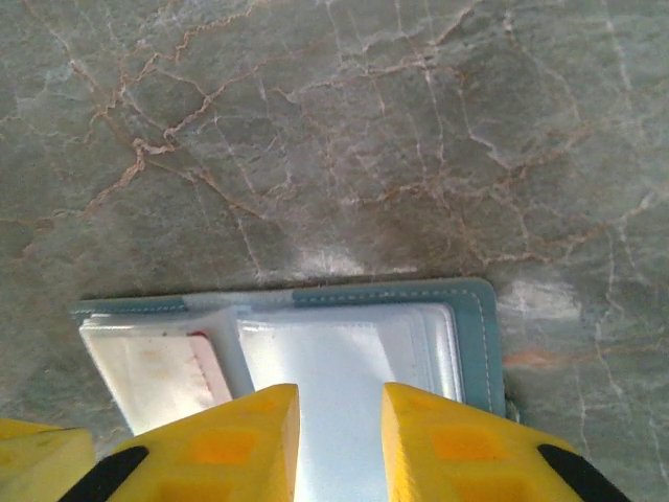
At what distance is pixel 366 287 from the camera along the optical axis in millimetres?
121

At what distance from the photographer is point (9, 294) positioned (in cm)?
17.4

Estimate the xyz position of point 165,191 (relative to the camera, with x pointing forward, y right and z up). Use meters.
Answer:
(0.128, -0.055, 0.018)

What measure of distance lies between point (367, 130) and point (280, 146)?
25 millimetres

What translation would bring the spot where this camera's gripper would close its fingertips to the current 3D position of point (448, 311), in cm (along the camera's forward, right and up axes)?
(1.8, 3.0, 1.8)

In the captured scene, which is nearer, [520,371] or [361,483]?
[520,371]

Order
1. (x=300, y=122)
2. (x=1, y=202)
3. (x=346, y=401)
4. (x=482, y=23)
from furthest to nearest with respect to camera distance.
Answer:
1. (x=1, y=202)
2. (x=346, y=401)
3. (x=300, y=122)
4. (x=482, y=23)

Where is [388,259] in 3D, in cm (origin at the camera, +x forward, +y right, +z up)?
(11.6, 1.4, -0.3)

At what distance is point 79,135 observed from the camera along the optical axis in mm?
129

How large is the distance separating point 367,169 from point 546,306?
0.06 metres

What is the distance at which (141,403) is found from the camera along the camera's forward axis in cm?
15.4

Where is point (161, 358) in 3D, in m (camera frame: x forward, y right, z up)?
(0.138, -0.060, -0.038)

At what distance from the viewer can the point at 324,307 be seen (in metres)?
0.12

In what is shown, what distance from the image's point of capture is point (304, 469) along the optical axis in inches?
5.69

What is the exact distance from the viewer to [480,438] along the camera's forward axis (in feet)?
0.23

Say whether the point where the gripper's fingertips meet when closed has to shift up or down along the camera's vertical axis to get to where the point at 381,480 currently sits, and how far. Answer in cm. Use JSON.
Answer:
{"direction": "down", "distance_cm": 4.4}

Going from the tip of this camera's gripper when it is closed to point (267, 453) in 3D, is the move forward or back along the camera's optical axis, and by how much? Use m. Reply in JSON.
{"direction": "back", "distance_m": 0.031}

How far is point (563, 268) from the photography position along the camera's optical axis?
0.10 m

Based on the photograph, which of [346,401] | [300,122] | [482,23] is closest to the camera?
[482,23]

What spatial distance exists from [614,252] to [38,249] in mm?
192

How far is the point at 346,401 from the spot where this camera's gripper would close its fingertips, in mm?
37

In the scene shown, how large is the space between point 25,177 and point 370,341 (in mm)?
133

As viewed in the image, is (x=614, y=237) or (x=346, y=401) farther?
(x=346, y=401)

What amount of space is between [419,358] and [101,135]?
0.389ft

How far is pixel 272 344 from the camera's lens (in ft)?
0.42

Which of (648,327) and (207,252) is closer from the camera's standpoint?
(648,327)

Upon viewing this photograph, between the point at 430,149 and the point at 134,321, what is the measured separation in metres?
0.12
